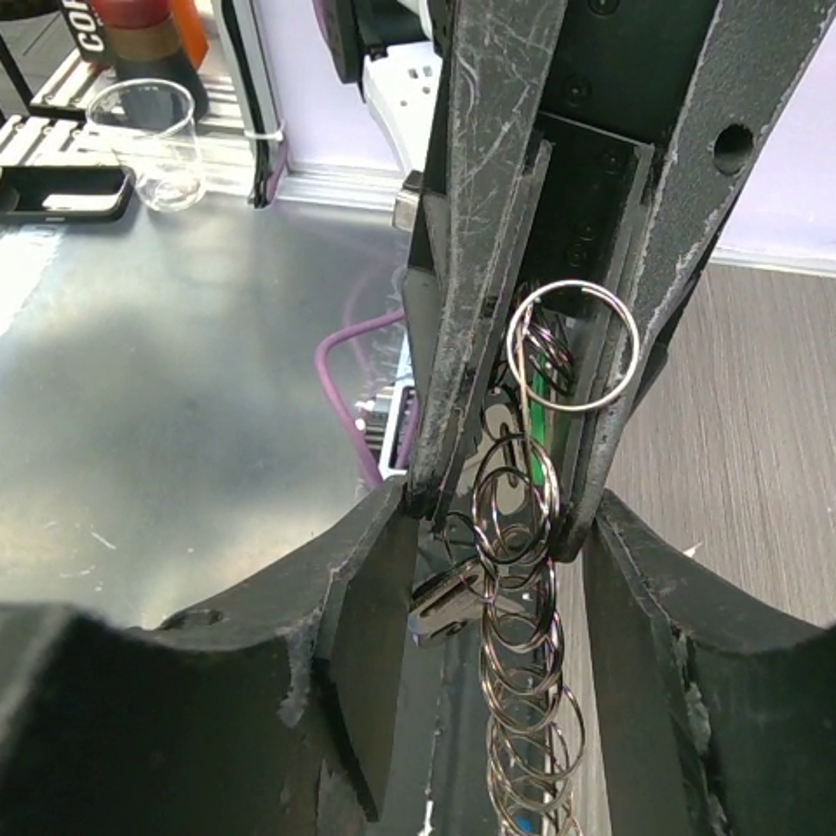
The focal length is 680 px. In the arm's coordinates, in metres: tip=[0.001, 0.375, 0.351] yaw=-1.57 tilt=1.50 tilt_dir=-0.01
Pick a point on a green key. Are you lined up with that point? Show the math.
Green key: at (539, 418)
Where the gripper would land if it went straight down: (498, 499)
Gap right in the image ≈ 0.006 m
Gap up in the image ≈ 0.000 m
Image right, in the arm's axes = (cos(yaw), sin(yaw)) = (cos(-1.57), sin(-1.57)) = (0.001, -1.000)
Image up, in the arm's axes = (-sin(yaw), cos(yaw)) = (1.000, 0.001)
Move = gap right * image right + gap up * image up = 0.006 * (0.001, -1.000) + 0.000 * (1.000, 0.001) = (0.000, -0.006) m
Target = tip + move = (0.001, 0.375) + (0.000, -0.006) = (0.001, 0.369) m
Distance to move = sqrt(0.000^2 + (-0.006)^2) = 0.006 m
Lined up (within 0.02 m)? 0.006 < 0.02, so yes
